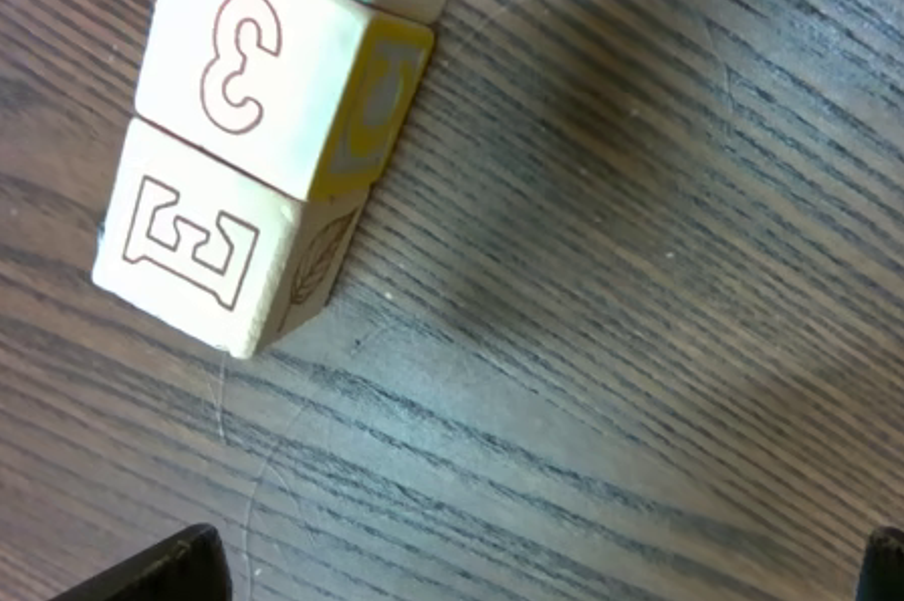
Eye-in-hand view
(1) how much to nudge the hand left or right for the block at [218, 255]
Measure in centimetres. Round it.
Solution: left by 5 cm
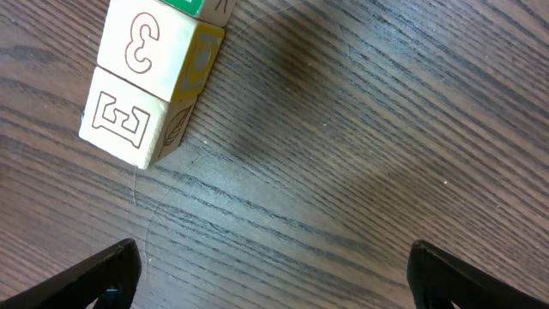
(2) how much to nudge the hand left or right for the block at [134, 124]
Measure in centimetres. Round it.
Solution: left by 5 cm
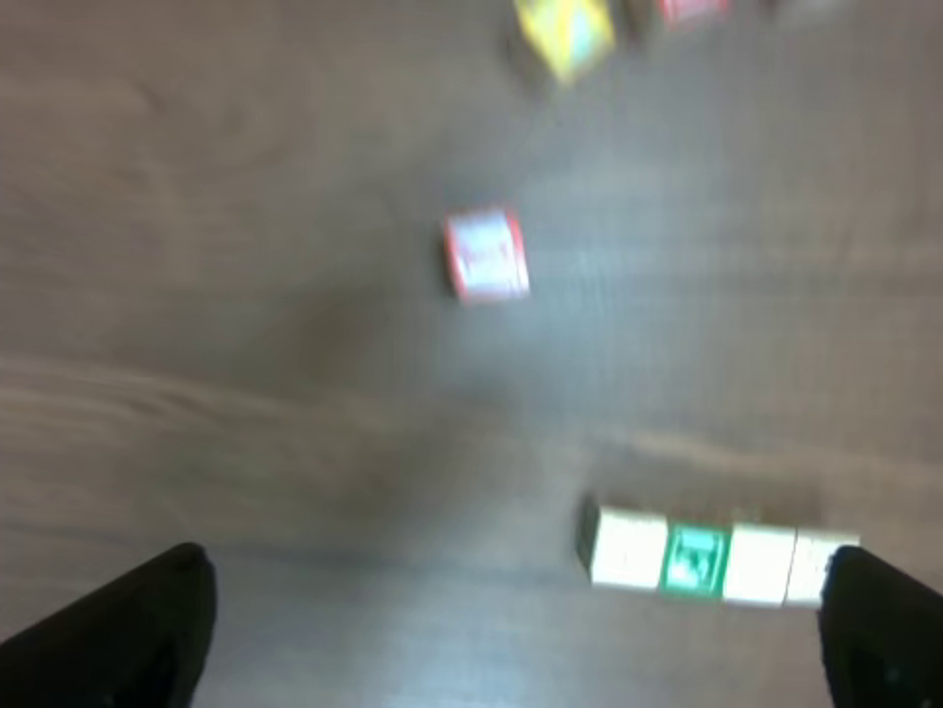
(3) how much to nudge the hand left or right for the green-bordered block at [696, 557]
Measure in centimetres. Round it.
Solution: right by 8 cm
